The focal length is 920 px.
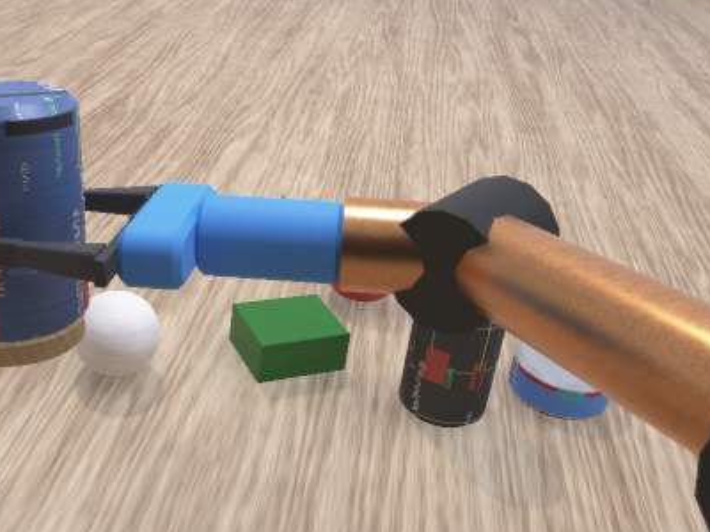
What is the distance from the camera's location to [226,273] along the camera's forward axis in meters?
0.486

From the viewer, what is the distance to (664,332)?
0.334 metres

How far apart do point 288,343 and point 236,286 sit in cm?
15.9

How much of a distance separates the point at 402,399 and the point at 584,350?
1.228 feet

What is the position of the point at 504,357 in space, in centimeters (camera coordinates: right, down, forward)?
(13.4, 8.2, 82.4)

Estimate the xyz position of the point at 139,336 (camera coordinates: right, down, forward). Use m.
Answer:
(-0.162, 0.053, 0.683)

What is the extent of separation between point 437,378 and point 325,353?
4.10 inches

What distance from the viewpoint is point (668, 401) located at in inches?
12.73

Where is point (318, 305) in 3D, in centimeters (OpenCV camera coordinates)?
(-3.1, 3.4, 78.4)

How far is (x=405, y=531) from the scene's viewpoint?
610 mm

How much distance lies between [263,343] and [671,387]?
0.438 m

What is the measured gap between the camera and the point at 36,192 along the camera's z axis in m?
0.460

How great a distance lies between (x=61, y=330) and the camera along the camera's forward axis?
1.647 ft

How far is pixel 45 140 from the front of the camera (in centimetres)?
45.5

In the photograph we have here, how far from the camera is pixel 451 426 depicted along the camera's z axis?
71.2 centimetres

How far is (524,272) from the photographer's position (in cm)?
41.0
